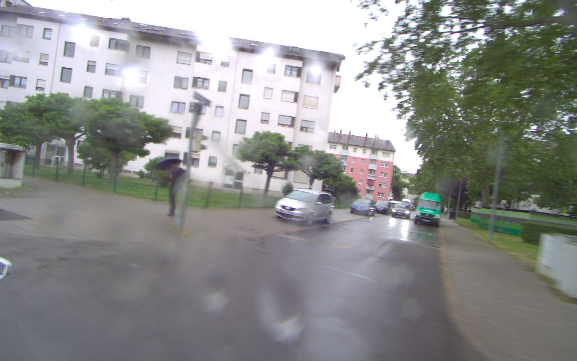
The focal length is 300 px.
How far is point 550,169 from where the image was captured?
27.4 m

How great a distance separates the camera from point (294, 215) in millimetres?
13569

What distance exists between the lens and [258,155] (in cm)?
1982

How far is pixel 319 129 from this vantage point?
112 ft

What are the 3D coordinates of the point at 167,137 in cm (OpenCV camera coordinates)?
(-754, -299, 1824)

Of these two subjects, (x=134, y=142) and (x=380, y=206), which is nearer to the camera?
(x=134, y=142)

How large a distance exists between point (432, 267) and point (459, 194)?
187ft

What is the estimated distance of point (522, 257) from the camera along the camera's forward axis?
11.3 m

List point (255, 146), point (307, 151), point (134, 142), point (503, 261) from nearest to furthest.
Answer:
point (503, 261) → point (134, 142) → point (255, 146) → point (307, 151)

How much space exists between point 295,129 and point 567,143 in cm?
2628

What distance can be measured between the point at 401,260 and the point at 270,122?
26.9 m

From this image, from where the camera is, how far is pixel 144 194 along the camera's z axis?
14.3 m

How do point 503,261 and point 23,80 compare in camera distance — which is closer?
point 503,261

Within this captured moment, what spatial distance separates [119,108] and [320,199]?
1140 centimetres

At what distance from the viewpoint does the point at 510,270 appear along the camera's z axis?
857 cm

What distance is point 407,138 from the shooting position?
33942 mm

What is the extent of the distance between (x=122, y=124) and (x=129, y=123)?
1.52 ft

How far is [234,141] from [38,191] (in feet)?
74.3

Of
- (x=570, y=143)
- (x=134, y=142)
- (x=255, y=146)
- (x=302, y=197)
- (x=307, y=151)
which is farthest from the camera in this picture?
(x=570, y=143)

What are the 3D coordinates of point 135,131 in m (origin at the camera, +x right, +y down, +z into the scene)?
(-8.46, -3.05, 16.32)

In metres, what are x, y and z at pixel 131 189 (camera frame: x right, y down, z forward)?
(-8.42, 0.04, 15.74)

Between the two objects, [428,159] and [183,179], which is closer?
[183,179]

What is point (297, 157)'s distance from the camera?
90.2 feet
